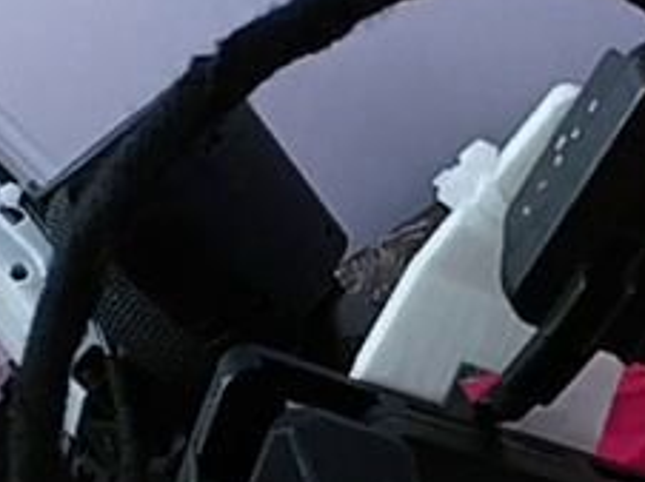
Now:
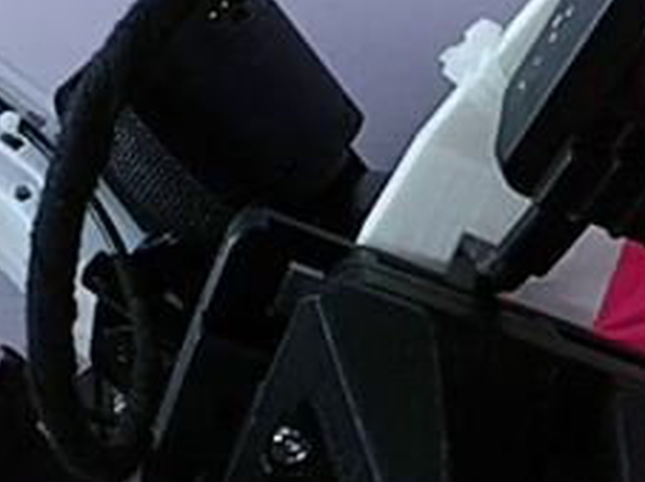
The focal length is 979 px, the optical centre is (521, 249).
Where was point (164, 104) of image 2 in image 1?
moved
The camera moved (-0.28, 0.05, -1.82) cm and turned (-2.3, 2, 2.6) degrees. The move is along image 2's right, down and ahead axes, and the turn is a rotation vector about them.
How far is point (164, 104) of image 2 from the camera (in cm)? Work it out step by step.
In image 1: it moved, so can't triangulate
Depth ≈ 21.8 cm
